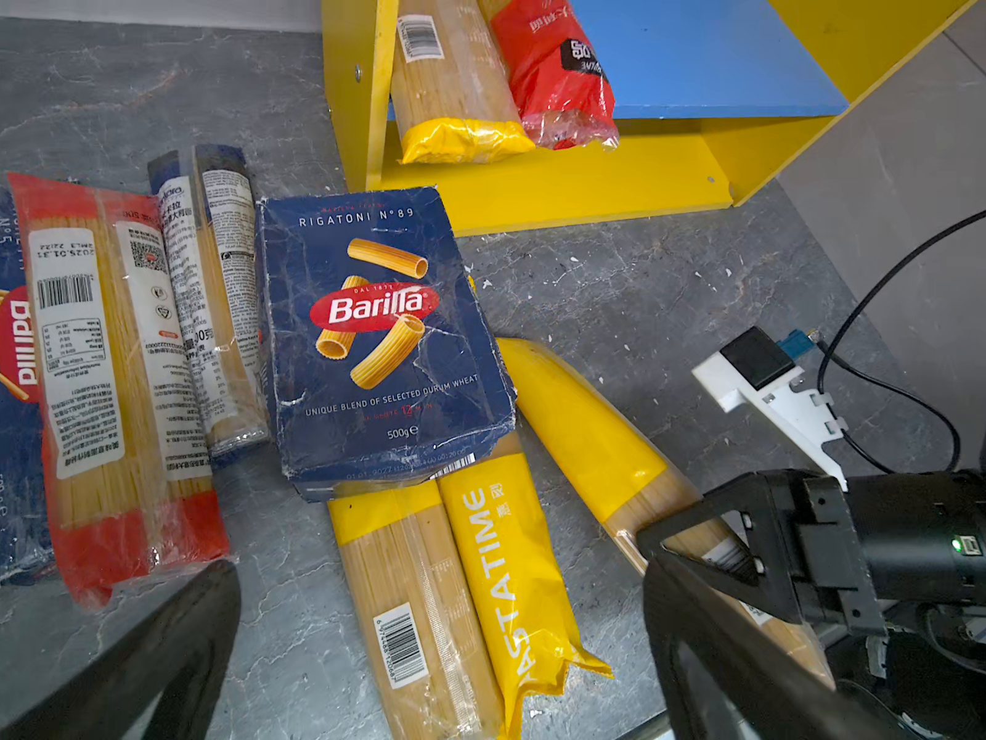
the spaghetti box at (388,378) est. width: 14 cm
the spaghetti box at (388,378) measured length: 21 cm
the spaghetti box at (388,378) camera range: 27 cm
